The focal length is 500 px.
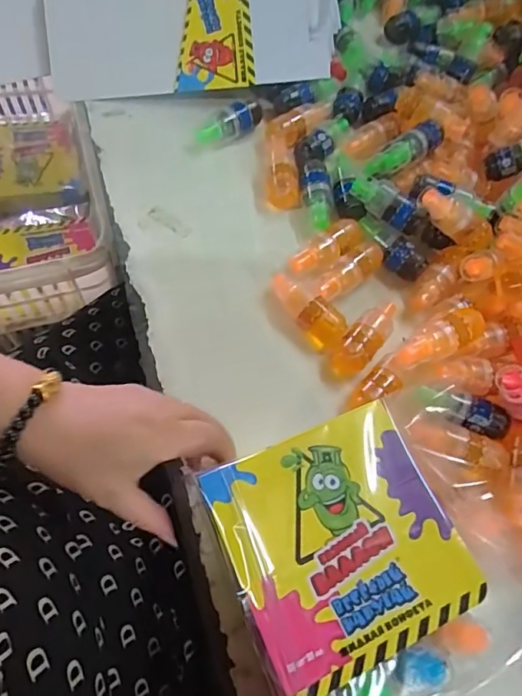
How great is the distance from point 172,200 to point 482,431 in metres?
0.35

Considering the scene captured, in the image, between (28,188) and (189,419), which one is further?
(28,188)

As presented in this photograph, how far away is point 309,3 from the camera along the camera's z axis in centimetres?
53.0

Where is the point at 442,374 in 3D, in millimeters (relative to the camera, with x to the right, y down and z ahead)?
(152, 22, 423)

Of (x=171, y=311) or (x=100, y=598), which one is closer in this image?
(x=100, y=598)

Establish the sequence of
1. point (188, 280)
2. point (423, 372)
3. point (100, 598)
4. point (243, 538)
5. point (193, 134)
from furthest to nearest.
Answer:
point (193, 134), point (188, 280), point (423, 372), point (100, 598), point (243, 538)

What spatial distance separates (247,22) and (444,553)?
53.7 cm

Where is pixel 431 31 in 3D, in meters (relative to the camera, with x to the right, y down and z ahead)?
(0.205, -0.379, 0.606)

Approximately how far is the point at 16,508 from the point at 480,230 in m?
0.43

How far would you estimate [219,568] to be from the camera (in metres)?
0.36

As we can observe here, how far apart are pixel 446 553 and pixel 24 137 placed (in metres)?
0.77

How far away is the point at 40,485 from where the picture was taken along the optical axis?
13.70 inches

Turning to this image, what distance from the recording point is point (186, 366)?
432 mm

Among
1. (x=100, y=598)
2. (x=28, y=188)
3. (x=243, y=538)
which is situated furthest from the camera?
(x=28, y=188)

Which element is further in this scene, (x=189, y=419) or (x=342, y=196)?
(x=342, y=196)

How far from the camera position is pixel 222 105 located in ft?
1.77

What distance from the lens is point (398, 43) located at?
64.0 cm

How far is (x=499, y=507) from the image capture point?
0.38 m

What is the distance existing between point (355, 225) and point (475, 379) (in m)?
0.18

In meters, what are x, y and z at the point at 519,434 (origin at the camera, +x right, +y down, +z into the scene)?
(0.210, 0.070, 0.411)

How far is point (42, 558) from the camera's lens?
0.29 meters

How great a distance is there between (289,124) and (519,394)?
349mm

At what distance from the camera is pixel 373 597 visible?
284 mm
